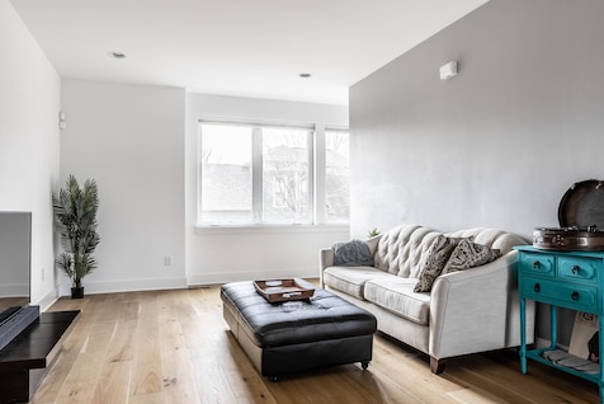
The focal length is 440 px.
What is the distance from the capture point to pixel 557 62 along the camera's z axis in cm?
293

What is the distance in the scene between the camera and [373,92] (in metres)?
5.25

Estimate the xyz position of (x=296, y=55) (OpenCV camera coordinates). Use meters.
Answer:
(-0.06, -1.54, 4.68)

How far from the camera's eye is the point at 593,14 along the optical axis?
2.69 meters

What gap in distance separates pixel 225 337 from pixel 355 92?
352cm

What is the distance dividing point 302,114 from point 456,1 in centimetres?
347

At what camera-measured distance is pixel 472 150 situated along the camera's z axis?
12.1 feet

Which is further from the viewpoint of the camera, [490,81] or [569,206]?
[490,81]

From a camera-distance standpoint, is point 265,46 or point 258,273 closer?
point 265,46

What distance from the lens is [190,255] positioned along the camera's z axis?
612cm

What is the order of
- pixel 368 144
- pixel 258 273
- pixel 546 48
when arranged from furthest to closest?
pixel 258 273, pixel 368 144, pixel 546 48

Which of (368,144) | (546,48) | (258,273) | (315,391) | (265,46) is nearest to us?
(315,391)

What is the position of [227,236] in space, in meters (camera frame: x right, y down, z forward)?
(-1.05, 0.50, 6.26)

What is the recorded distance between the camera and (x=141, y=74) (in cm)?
528

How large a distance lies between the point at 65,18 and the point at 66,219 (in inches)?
89.4

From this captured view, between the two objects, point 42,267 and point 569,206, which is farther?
point 42,267

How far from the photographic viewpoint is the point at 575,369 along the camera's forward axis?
245 centimetres

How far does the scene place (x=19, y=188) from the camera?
3.81m

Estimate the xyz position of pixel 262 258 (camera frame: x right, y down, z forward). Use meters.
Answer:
(-0.58, 0.82, 6.42)

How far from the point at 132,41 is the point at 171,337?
2.78 metres

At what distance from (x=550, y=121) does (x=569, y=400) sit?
5.78 ft

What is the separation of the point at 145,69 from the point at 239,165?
187 centimetres

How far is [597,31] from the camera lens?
267 centimetres
